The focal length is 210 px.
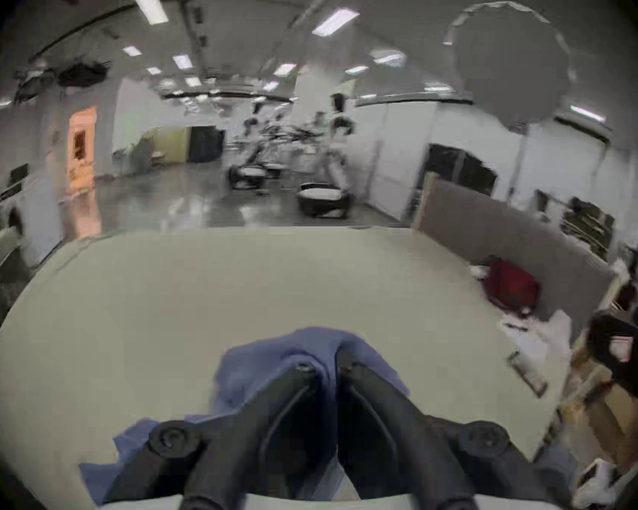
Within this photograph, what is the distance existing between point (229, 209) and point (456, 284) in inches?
108.23

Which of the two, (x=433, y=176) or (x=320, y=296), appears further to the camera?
(x=433, y=176)

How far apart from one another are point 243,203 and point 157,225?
4.269 ft

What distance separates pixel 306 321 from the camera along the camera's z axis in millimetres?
476

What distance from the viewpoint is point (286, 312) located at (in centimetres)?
49.5

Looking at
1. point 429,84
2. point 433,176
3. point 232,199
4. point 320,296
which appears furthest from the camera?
point 429,84

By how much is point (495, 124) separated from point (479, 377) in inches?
285.59

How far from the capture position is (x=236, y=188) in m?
3.301

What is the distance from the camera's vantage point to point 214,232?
33.68 inches

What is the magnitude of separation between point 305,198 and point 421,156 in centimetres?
156.7

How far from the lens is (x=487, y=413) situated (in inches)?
10.20

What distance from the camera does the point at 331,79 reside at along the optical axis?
14.782ft

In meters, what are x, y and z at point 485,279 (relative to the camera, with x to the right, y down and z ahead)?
(0.694, 0.098, 0.707)

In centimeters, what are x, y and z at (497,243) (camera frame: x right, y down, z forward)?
(81.6, -5.8, 74.9)

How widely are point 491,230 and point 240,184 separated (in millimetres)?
3441

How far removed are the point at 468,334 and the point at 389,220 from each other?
2.660 meters

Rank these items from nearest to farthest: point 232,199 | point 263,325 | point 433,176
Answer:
point 263,325 < point 433,176 < point 232,199

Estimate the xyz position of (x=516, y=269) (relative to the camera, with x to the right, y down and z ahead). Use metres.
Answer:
(0.830, 0.058, 0.641)

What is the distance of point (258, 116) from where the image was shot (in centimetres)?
300.8

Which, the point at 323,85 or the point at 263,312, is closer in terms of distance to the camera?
the point at 263,312

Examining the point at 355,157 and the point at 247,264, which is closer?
the point at 247,264

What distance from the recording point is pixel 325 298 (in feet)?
1.854

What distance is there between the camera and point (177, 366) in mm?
304
